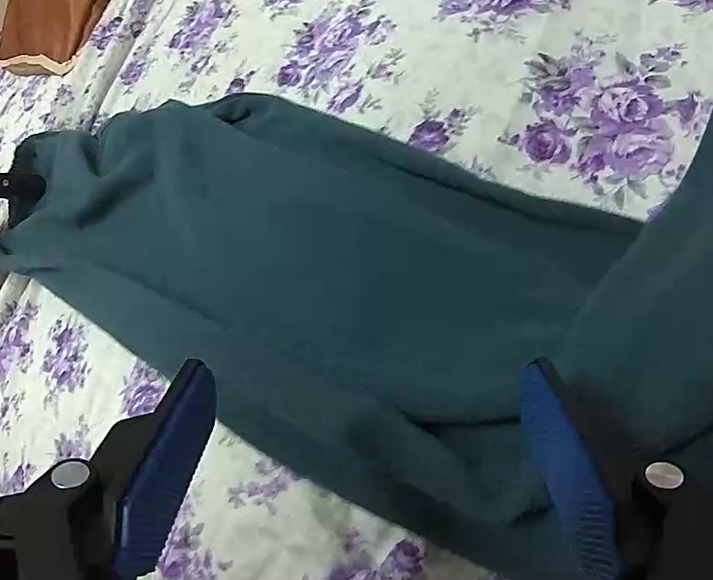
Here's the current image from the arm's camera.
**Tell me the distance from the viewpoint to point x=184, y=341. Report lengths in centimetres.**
24.1 cm

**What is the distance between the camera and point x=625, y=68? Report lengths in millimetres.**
182 mm

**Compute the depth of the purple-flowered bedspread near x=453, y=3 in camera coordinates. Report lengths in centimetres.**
23.0 cm

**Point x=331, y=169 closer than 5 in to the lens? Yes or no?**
no

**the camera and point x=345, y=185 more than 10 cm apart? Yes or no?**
yes

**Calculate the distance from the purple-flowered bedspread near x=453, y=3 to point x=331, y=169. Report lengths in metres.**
0.103 m

